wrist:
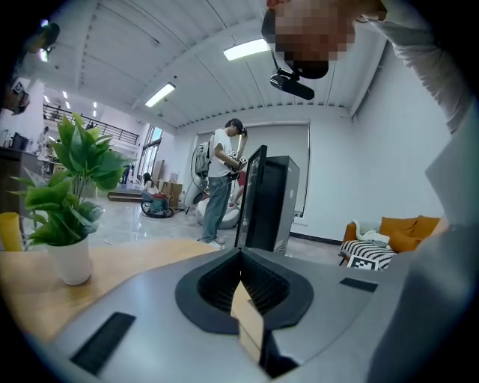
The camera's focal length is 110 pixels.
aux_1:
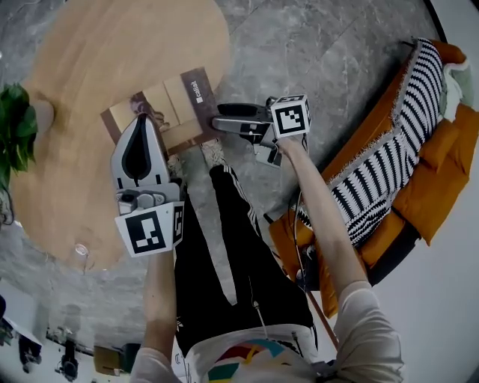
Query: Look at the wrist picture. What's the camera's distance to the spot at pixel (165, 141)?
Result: ~4.03 m
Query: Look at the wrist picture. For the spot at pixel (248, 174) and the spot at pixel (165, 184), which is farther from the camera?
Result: the spot at pixel (165, 184)
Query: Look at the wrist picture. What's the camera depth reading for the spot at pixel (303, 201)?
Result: ~2.12 m
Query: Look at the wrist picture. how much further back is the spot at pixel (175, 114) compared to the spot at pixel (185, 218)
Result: ~0.62 m
